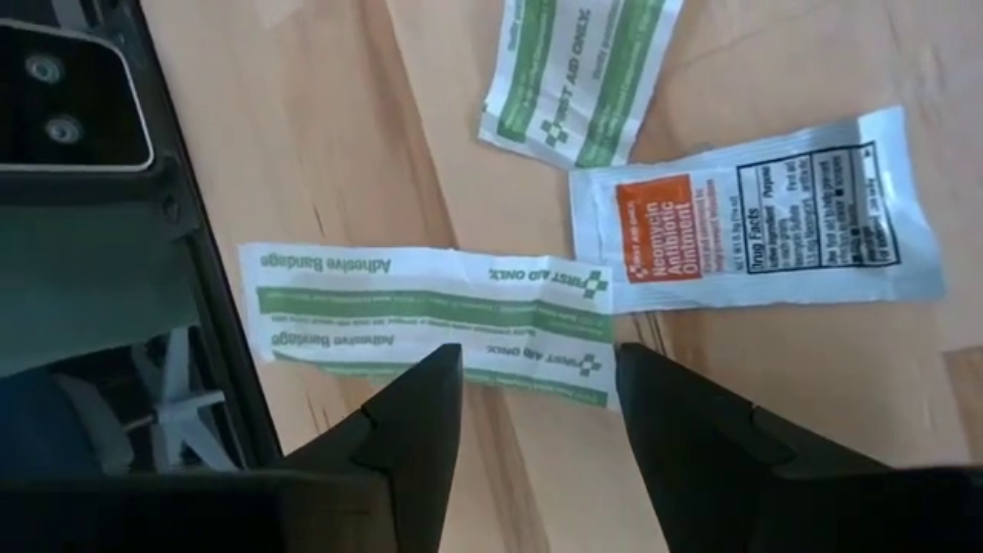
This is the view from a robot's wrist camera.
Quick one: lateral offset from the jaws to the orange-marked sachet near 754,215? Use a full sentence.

Measured sideways from the fingers, the position of the orange-marked sachet near 754,215 is 0.037 m right.

